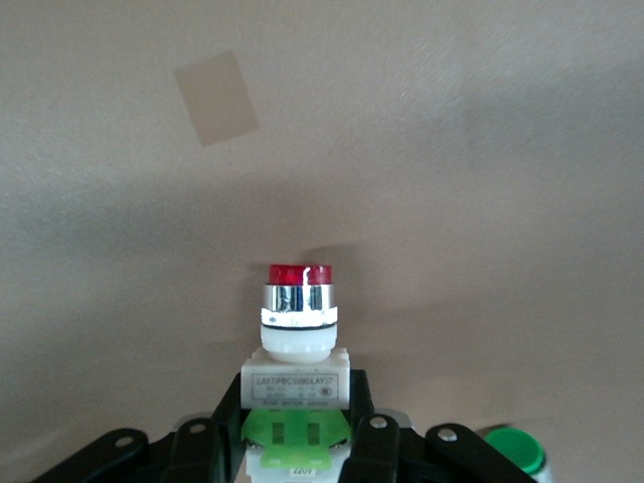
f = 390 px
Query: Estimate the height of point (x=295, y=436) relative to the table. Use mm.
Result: 34
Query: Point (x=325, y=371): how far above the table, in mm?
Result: 27
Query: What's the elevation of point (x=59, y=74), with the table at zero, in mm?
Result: 0
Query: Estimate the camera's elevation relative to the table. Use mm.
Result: 156
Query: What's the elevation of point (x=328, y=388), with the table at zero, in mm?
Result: 29
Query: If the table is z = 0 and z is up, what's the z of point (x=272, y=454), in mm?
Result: 35
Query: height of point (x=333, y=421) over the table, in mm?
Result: 32
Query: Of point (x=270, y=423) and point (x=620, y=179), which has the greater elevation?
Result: point (x=270, y=423)
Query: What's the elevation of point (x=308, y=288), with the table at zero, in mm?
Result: 18
